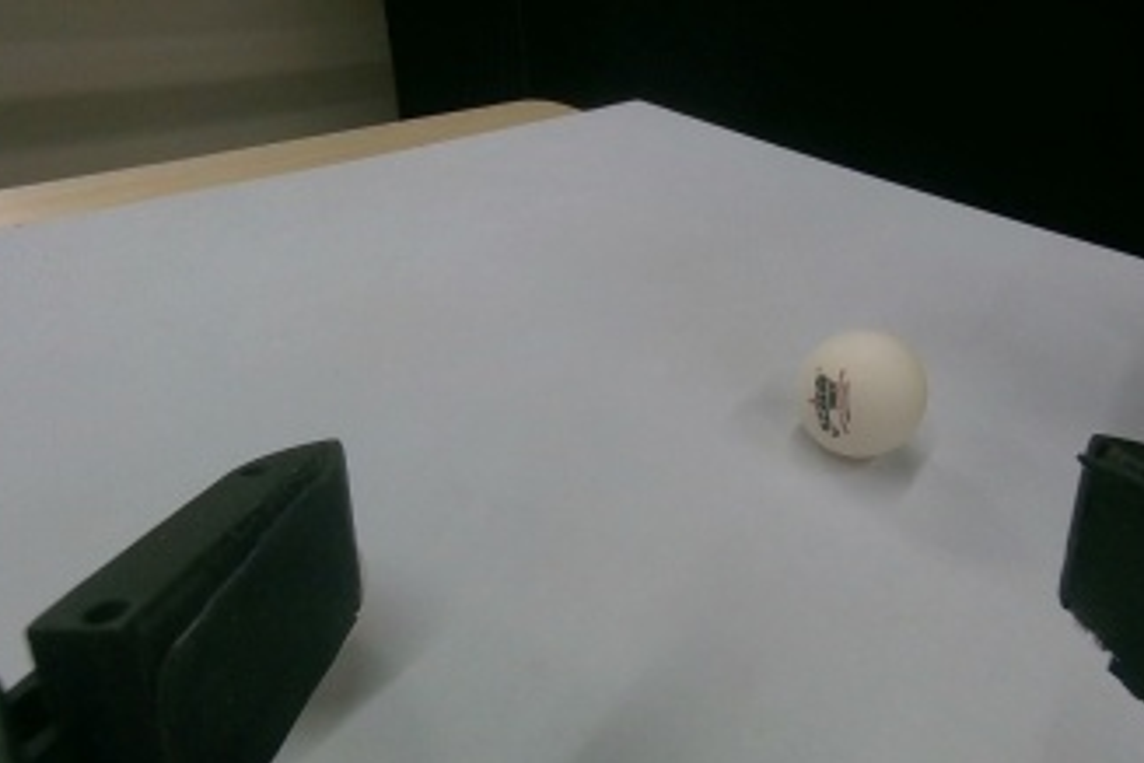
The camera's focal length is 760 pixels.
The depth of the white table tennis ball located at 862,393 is 22 centimeters.
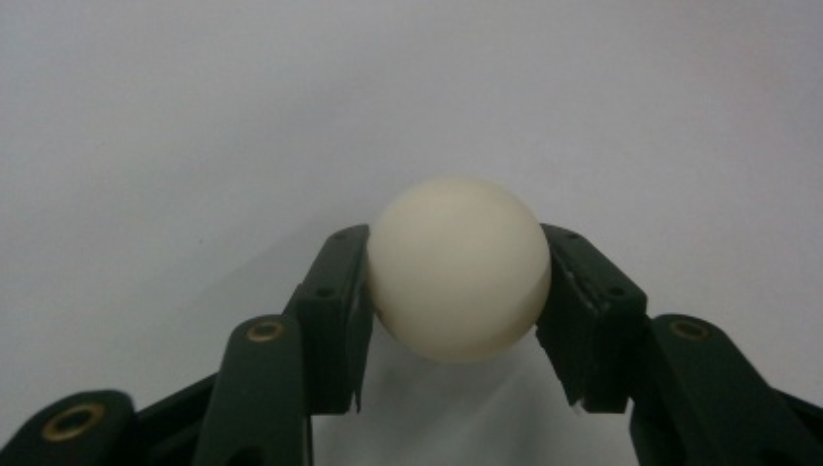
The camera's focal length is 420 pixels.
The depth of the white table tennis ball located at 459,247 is 7 centimeters.
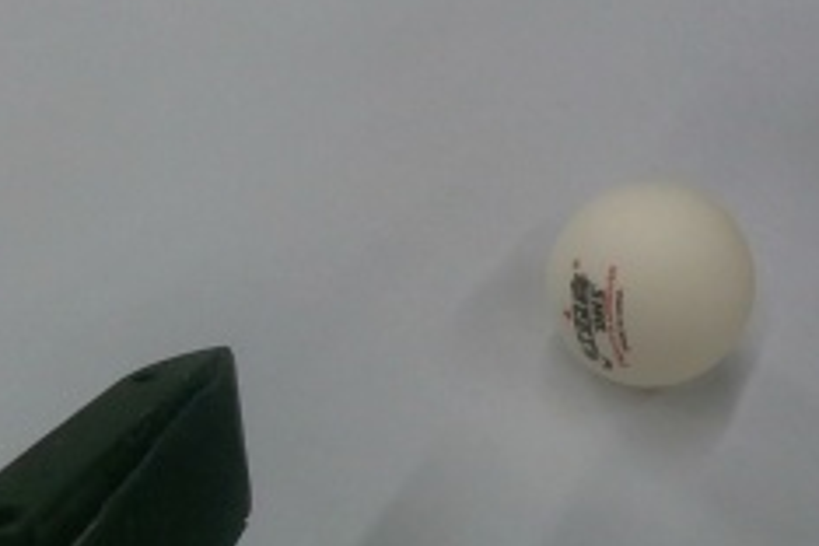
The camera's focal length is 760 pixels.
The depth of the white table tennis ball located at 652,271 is 13 centimeters.
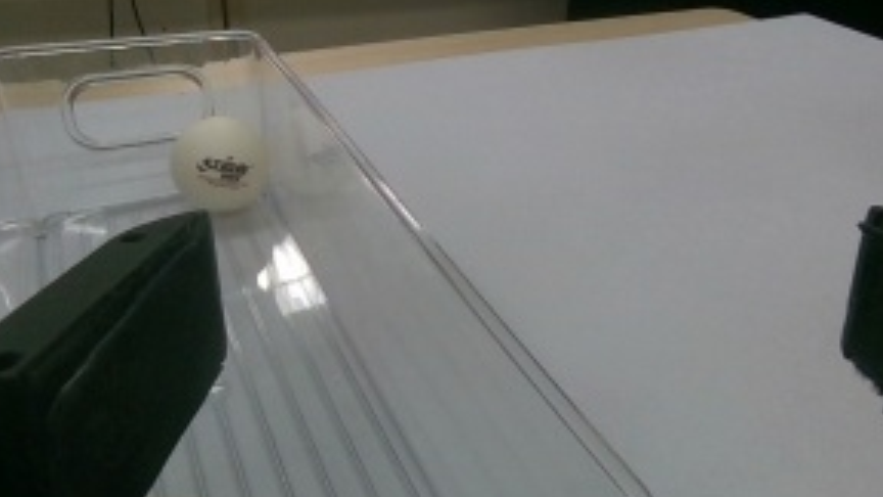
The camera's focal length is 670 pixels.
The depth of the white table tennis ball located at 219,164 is 27 centimeters.
